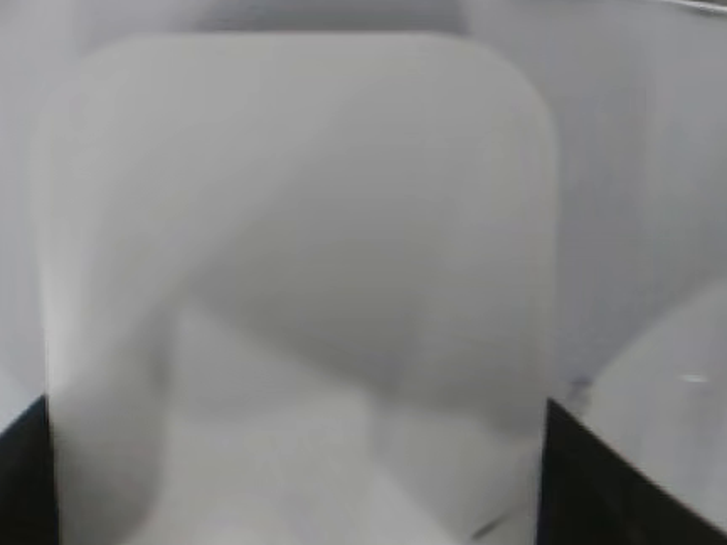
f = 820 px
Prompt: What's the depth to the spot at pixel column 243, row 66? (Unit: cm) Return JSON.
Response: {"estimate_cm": 9.0}

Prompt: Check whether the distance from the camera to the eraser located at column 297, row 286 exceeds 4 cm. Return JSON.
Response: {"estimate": true}

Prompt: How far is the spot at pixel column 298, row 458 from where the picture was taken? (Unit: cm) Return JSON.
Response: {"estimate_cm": 10.2}

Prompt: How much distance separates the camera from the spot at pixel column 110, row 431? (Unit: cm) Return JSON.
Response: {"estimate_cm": 9.9}

